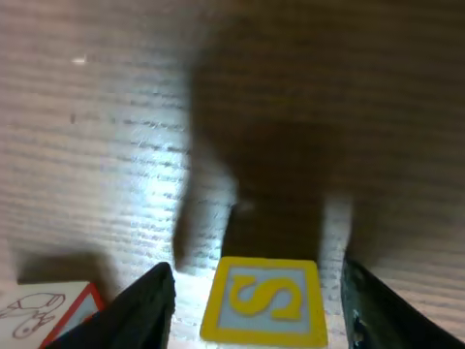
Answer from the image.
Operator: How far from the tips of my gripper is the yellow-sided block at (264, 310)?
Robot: 0.7 inches
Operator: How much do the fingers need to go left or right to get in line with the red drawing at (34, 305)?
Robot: left by 2.7 inches
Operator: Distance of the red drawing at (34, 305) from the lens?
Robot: 3.9 inches
